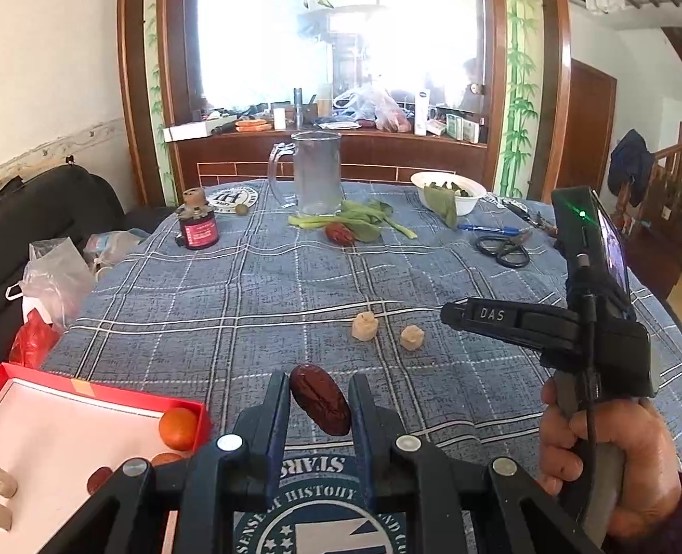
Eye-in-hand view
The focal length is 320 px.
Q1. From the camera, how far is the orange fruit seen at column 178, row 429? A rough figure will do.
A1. 18 cm

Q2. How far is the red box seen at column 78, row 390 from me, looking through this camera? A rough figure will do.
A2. 20 cm

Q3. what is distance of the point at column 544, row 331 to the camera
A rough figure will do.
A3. 13 cm

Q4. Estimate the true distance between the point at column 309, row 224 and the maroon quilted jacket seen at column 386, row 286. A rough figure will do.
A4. Not found

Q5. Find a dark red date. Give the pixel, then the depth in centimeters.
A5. column 320, row 408, 11 cm

